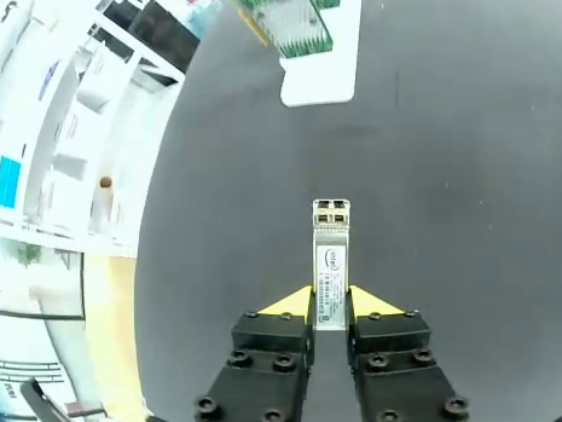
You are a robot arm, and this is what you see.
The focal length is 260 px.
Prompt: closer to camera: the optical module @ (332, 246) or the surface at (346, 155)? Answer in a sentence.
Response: The nearer one is the optical module @ (332, 246).

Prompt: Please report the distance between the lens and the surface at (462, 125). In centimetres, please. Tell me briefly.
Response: Maybe 16.7 centimeters.

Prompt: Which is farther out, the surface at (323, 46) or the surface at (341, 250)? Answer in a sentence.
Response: The surface at (323, 46) is the more distant one.

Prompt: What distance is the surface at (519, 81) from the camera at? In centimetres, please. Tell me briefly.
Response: Around 13.7 centimeters.

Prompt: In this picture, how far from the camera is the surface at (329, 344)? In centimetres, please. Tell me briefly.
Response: Estimated at 19.6 centimeters.

